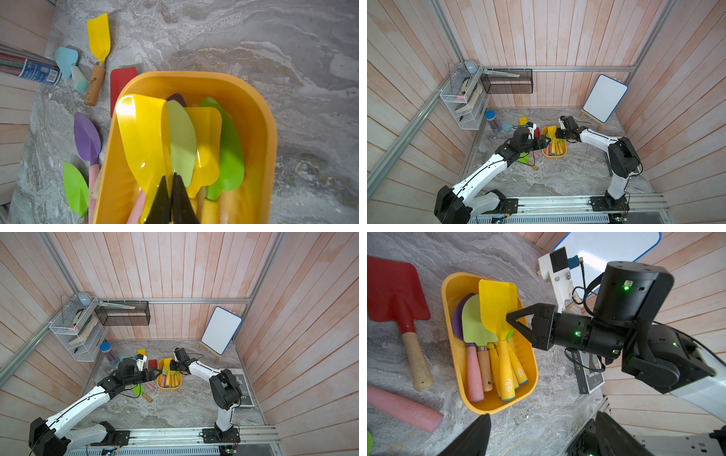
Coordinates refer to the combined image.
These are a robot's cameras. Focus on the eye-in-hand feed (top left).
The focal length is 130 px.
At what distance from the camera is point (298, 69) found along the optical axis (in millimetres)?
139

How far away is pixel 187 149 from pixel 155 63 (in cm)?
15.4

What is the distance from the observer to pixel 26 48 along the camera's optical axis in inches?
16.71

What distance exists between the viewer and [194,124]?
0.462ft

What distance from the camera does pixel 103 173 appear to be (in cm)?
15.2

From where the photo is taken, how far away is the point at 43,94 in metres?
0.391

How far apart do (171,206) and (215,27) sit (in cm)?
20.9

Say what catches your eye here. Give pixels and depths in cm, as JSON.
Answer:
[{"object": "wooden handle", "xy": [95, 83], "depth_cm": 25.4}, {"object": "red shovel", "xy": [122, 81], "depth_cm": 22.9}, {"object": "yellow-orange storage box", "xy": [270, 135], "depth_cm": 8.9}, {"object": "yellow shovel", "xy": [141, 132], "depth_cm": 9.1}]

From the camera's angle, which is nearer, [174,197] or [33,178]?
[174,197]

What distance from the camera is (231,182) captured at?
0.133 meters

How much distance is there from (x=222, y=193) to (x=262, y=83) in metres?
0.131

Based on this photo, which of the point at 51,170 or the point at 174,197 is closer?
the point at 174,197

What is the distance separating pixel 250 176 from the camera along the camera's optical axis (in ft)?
0.387

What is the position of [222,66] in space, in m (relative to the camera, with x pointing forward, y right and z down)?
(0.173, 0.070, -0.057)

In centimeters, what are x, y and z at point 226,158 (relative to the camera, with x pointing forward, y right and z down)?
(13.2, 5.8, 4.7)

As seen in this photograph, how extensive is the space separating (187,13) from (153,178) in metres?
0.230

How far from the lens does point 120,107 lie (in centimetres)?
9.5

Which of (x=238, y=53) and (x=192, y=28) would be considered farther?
(x=192, y=28)
